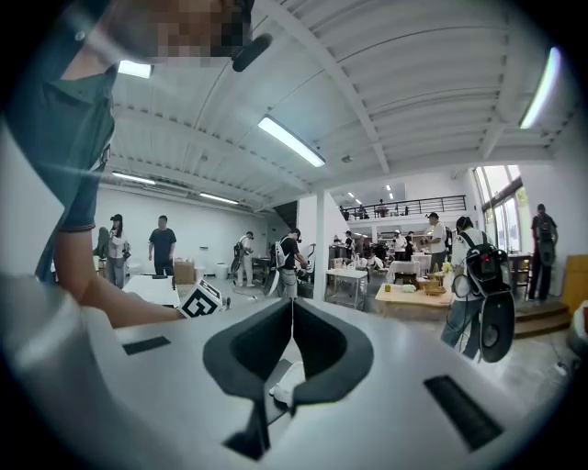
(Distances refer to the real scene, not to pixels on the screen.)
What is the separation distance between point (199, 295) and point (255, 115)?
204.7cm

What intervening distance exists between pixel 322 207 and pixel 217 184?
284.1cm

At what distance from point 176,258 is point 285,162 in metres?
4.032

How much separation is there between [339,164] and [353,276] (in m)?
2.125

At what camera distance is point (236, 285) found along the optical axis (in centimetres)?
377.3

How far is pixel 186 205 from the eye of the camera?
381.2 cm

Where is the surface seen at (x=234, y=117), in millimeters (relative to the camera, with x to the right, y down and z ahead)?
(-804, -1517, 1434)

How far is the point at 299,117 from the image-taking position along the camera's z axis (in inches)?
58.34

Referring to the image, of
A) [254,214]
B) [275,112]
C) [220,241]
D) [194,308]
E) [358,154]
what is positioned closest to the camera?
[194,308]

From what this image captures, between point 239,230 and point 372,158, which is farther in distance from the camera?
point 239,230

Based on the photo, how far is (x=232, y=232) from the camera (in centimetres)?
492.5

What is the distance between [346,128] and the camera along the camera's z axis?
5.246 ft

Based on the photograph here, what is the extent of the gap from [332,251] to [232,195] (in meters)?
3.340

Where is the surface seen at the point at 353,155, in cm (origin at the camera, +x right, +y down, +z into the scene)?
(102.4, -137.2, 217.8)

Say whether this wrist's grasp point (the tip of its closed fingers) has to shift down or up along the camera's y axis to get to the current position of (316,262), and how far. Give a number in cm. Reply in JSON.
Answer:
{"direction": "down", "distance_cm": 62.3}

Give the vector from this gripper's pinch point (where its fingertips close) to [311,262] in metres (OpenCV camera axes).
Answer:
(0.447, 0.747, 3.579)

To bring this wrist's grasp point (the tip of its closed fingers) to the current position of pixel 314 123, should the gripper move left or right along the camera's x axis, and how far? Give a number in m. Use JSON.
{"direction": "right", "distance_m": 0.261}

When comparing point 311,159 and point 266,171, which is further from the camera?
point 266,171

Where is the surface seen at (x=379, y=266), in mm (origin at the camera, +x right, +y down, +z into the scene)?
(1985, 805, 2930)

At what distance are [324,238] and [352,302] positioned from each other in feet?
4.742

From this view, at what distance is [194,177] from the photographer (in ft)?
9.438

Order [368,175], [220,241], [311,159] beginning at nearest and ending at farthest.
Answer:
[311,159], [368,175], [220,241]

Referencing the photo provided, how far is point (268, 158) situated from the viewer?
2.422 meters

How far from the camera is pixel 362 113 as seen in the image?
117.3 cm

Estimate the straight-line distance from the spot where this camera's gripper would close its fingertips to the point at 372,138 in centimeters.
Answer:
218.3

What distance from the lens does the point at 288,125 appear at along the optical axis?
1.612 meters

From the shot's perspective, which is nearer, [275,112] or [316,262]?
[275,112]
